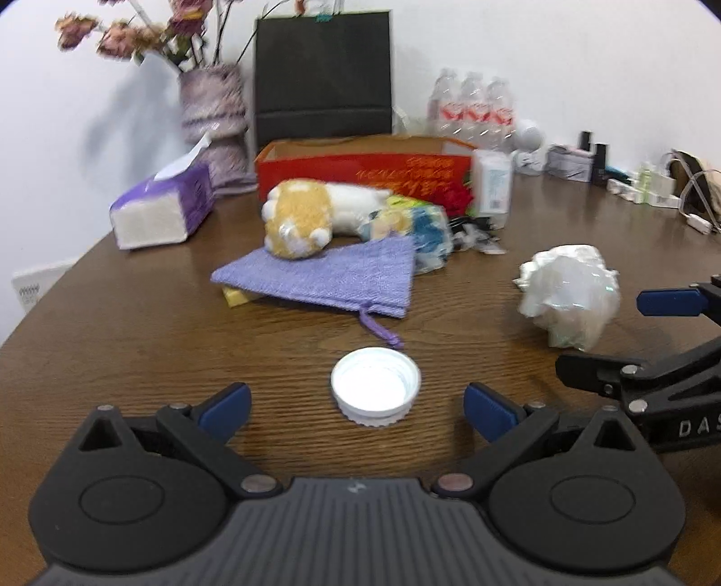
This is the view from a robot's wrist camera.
1. When a scanner sweeps this picture from top to bottom, does it reach the tissue pack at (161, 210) earlier than the white bottle cap at (376, 383)?
yes
2. Making a two-panel strip of the purple cloth pouch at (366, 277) and the tissue pack arranged as they are in the photo, which panel goes on the right, the tissue pack or the purple cloth pouch?
the purple cloth pouch
3. Does `assert z(the purple cloth pouch) >= z(the white bottle cap at (376, 383))` pass, with z the distance along the camera's optical axis?
yes
4. Cutting a taut straight cable from the camera to each object, which object, the tissue pack or the white bottle cap at (376, 383), gets the longer cable?
the tissue pack
5. If the tissue pack were turned to face the white bottle cap at (376, 383), would it be facing to the right or left in the photo?
right
6. If a gripper carried one of them right in front of its camera, which would leave less of the scene visible, the tissue pack or the white bottle cap at (376, 383)?
the tissue pack
